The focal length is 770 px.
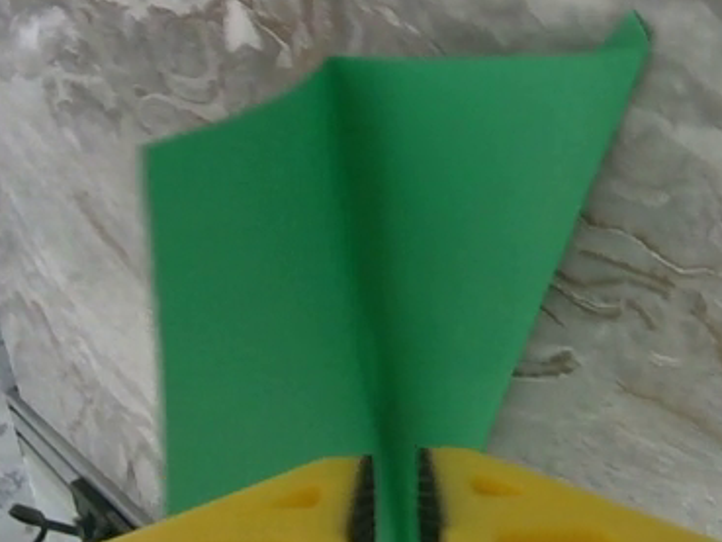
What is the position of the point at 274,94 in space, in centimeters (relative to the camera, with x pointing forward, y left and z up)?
(24.9, 2.8, 5.8)

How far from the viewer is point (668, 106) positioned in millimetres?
144

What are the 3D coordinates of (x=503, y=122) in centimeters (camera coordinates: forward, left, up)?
(17.2, -3.3, 3.4)

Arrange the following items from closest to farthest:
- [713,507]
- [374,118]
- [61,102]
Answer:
1. [713,507]
2. [374,118]
3. [61,102]

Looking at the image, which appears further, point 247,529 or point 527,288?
point 527,288

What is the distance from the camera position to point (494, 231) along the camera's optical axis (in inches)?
7.25

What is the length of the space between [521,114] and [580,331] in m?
0.053

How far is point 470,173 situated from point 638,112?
45mm

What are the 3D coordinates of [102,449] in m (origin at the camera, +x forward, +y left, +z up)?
(0.564, 0.184, -0.126)

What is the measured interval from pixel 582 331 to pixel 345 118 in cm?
8.2

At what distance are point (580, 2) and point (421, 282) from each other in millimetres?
84

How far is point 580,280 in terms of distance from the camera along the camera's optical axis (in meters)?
0.176

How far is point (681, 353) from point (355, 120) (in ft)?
0.325

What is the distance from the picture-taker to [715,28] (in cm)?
13.2

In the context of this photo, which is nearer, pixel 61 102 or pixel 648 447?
pixel 648 447

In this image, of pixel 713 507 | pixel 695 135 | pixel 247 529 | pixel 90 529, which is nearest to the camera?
pixel 247 529

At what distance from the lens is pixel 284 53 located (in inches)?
9.37

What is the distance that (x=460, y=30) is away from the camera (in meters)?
0.178

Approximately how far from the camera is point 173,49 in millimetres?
295

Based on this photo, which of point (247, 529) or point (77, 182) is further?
point (77, 182)

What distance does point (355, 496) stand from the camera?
0.265 ft

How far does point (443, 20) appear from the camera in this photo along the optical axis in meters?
0.182
